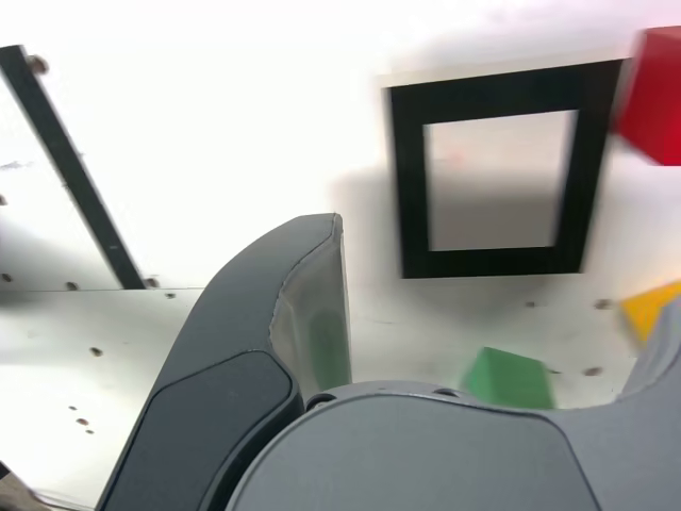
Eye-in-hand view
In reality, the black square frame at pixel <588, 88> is 94 millimetres wide.
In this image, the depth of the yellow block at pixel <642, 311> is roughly 227 millimetres.
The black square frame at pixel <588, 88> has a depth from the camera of 173 millimetres.
